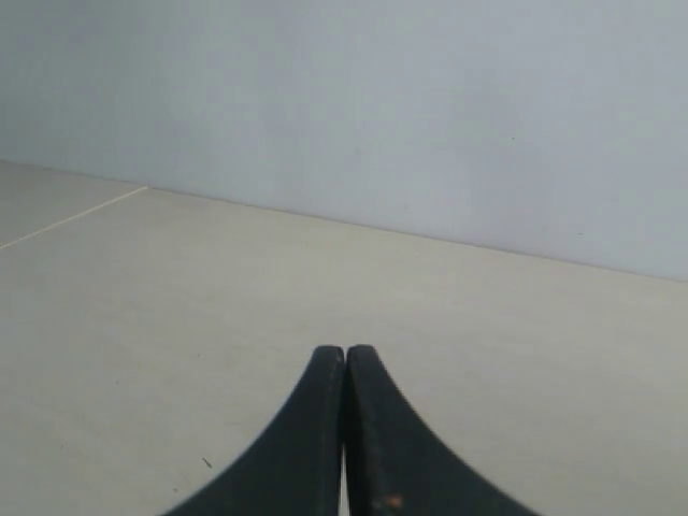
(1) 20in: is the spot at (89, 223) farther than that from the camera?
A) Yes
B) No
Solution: A
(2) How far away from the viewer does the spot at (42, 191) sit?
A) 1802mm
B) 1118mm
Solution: B
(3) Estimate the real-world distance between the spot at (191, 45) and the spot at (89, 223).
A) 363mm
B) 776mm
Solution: A
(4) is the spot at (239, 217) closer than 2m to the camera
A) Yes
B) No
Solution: A
